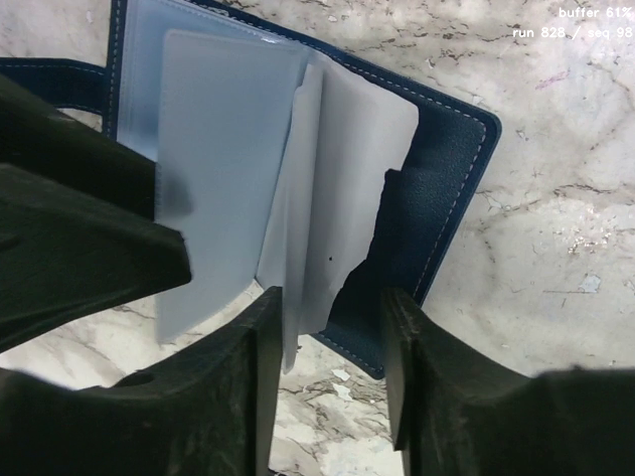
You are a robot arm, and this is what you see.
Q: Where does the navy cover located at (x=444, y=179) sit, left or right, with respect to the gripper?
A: Right.
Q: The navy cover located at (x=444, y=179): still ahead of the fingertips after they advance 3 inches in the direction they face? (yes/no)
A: No.
